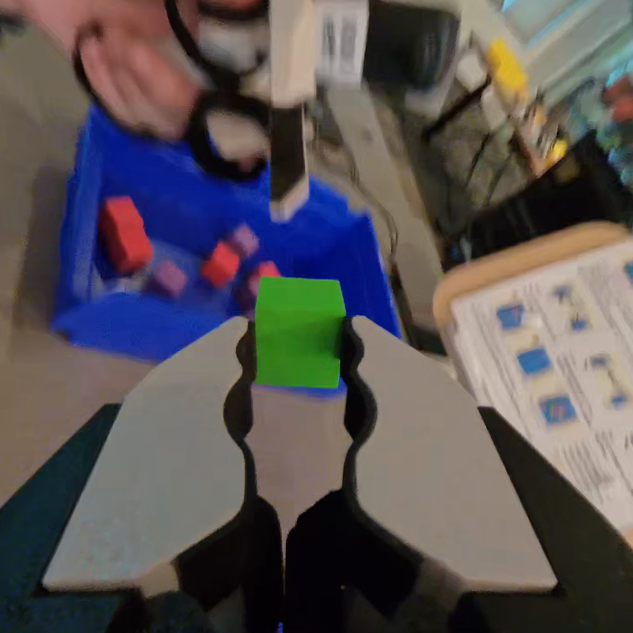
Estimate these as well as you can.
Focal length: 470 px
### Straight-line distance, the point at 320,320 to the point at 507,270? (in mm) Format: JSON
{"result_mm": 497}

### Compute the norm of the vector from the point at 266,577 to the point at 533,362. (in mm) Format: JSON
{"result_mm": 365}

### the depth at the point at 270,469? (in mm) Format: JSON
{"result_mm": 406}

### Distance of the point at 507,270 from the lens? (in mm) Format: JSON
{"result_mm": 572}

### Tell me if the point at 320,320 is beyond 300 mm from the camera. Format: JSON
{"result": false}

